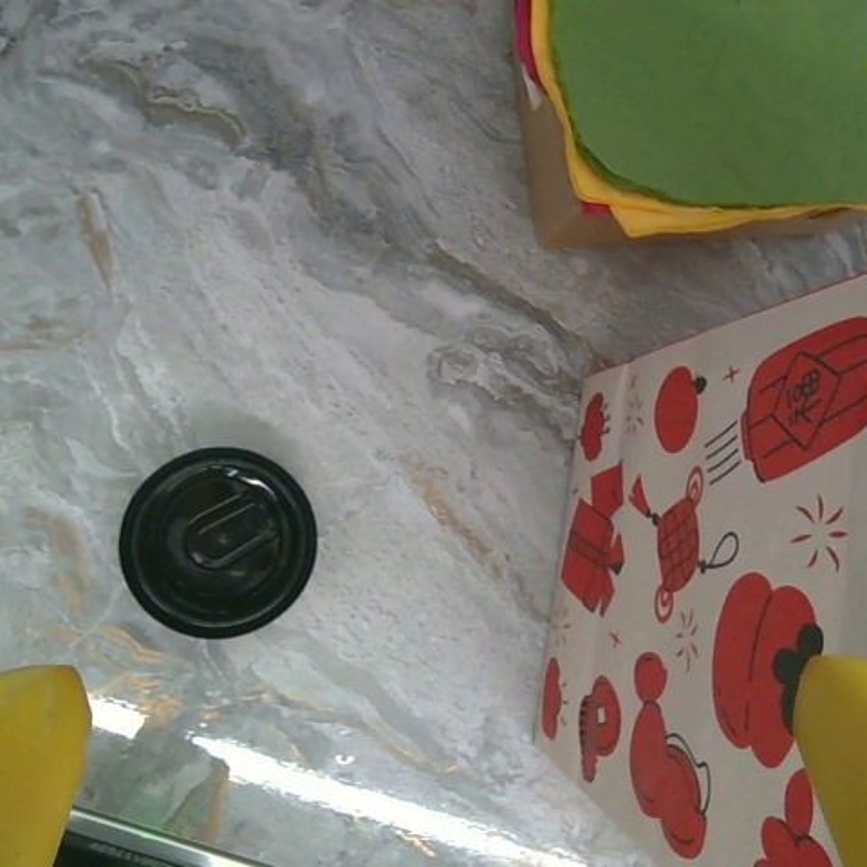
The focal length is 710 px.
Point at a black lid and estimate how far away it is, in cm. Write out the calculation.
Pixel: (221, 537)
Opposite edges: (120, 542), (316, 542)
Size in pixels = 316 - 120 = 196 px
Physical size ≈ 9.0 cm
Distance from the camera = focal length × physical size / size in pixels = 710 × 9.0 / 196 = 32.6 cm
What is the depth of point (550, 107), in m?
0.360
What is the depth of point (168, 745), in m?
0.352
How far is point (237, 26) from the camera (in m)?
0.379
